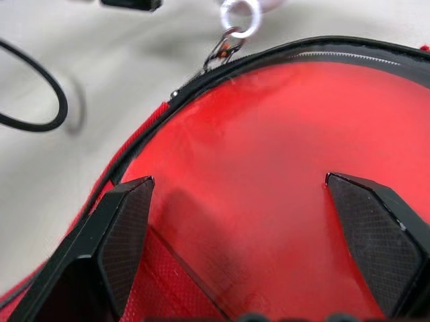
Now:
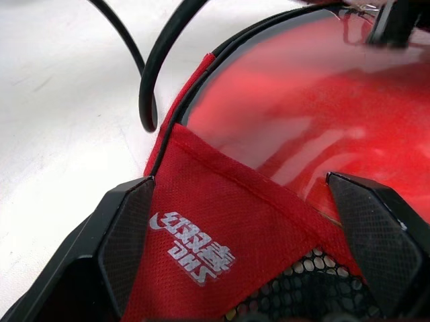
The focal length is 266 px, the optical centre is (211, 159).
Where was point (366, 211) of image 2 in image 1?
on the gripper
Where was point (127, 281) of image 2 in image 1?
on the gripper
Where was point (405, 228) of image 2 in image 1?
on the gripper
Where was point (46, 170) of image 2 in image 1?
out of view
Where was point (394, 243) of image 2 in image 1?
on the gripper
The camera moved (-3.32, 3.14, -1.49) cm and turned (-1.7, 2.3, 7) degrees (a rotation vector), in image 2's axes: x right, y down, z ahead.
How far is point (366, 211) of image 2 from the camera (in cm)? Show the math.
In image 1: it moves with the camera, so can't triangulate
Depth ≈ 7.7 cm
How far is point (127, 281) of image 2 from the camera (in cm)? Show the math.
In image 1: it moves with the camera, so can't triangulate
Depth ≈ 7.2 cm
